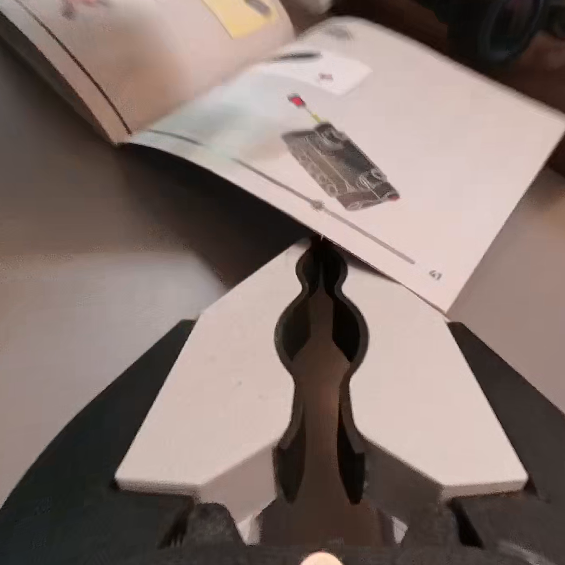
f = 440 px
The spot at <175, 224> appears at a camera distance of 0.164m.
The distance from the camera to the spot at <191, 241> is 0.163m.
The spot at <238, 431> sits 0.072m from the camera.
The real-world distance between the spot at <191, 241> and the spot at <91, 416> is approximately 0.094m.
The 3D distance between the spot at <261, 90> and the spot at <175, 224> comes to 0.057m.
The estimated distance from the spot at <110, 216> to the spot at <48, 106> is 0.049m.
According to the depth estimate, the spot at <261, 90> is 0.155m from the camera.
